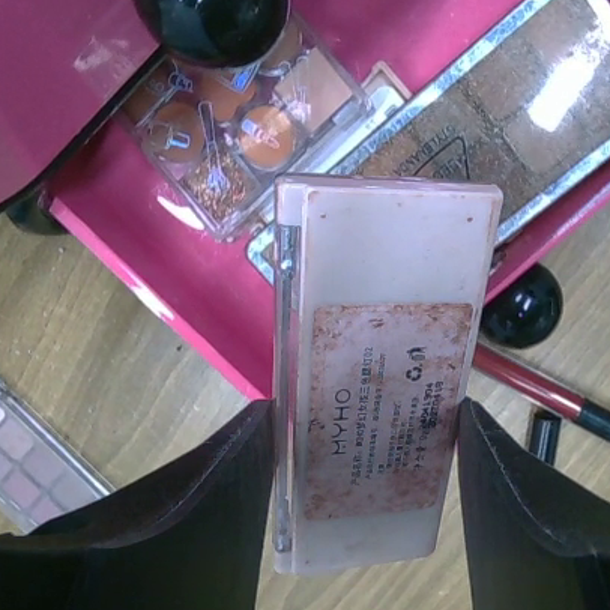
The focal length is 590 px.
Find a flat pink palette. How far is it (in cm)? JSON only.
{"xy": [382, 379], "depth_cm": 13.3}
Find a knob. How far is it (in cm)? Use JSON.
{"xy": [522, 305], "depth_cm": 18.6}
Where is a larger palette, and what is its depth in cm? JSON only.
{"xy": [540, 92], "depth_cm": 17.2}
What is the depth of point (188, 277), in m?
0.20
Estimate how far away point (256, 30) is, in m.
0.11
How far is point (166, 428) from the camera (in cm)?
30.8
